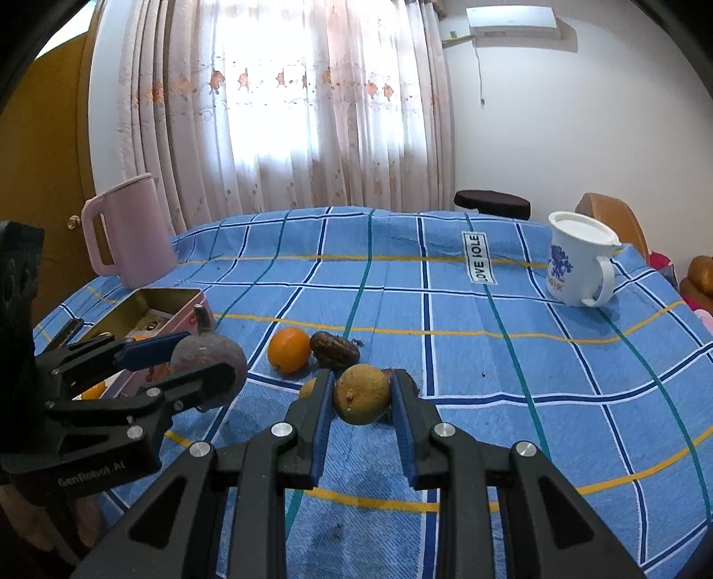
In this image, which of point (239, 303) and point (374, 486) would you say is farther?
point (239, 303)

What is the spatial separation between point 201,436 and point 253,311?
166 mm

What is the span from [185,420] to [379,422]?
152mm

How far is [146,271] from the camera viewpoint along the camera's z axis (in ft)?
1.367

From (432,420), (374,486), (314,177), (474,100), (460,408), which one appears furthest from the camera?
(474,100)

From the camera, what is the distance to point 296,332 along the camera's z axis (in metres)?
0.219

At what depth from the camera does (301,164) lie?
4.077ft

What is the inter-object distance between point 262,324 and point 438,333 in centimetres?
17.7

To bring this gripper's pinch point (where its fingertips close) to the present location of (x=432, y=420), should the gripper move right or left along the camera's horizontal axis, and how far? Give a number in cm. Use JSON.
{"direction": "right", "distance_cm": 2.4}

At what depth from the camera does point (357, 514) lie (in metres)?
0.118

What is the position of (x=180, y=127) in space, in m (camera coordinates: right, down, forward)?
(-0.718, -0.722, 0.746)

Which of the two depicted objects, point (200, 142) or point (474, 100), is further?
point (474, 100)

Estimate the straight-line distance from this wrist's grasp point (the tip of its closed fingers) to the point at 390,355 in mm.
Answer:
102

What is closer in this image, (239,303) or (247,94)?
(239,303)

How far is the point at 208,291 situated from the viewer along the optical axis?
1.173 ft

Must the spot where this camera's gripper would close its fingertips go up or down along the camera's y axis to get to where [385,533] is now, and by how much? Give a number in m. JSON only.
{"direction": "down", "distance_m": 0.082}

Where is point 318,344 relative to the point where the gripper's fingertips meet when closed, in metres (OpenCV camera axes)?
(-0.032, -0.008, 0.080)

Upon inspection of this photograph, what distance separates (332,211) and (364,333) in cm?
26.3

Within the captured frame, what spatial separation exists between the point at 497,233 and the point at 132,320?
537 millimetres

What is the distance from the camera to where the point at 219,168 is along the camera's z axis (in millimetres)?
952

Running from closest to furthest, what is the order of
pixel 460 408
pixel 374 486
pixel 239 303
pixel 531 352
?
pixel 374 486
pixel 460 408
pixel 531 352
pixel 239 303

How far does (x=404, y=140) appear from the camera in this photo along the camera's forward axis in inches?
68.03

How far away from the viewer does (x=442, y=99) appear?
1.729 metres

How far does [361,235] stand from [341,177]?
1123mm

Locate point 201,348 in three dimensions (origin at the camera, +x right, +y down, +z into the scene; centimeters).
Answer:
(-8.7, 2.3, 13.2)

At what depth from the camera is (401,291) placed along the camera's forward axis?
31.5cm

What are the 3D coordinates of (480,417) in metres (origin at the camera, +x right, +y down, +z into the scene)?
(0.082, 0.074, 0.162)
